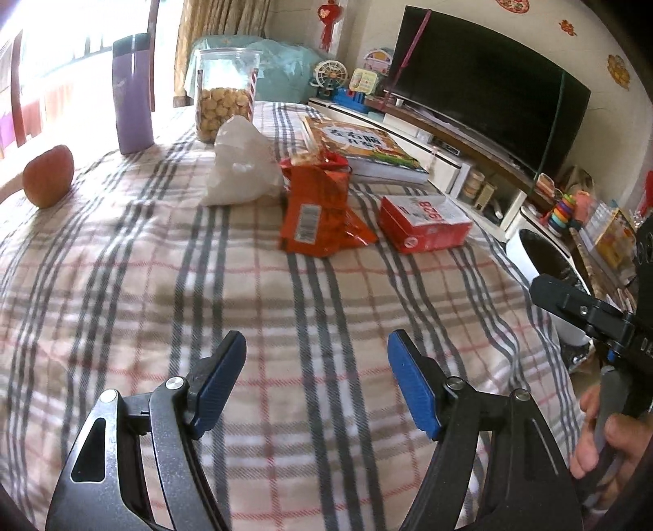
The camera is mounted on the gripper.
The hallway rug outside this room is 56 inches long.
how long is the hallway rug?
56 inches
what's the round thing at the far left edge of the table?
It's a reddish fruit that looks like an apple.
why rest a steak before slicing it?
Resting lets the juices settle so less runs out when you cut it.
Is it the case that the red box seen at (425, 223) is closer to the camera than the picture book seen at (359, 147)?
yes
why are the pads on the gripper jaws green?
They aren't green, the pads on the jaws are blue.
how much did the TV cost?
Can't tell the TV's price from a photo.
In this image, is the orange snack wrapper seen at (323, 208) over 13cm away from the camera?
yes
